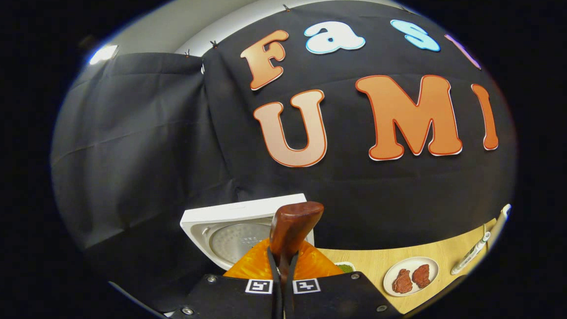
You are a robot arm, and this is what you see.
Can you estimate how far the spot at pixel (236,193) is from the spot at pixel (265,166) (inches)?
Around 9.8 inches, point to point.
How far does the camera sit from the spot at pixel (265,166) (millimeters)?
710 millimeters.
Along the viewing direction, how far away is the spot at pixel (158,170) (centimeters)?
It's roughly 47.0 centimeters from the lens.
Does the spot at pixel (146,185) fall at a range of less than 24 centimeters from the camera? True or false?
False
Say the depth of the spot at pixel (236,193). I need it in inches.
It's roughly 30.9 inches from the lens.
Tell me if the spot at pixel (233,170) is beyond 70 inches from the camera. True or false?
False
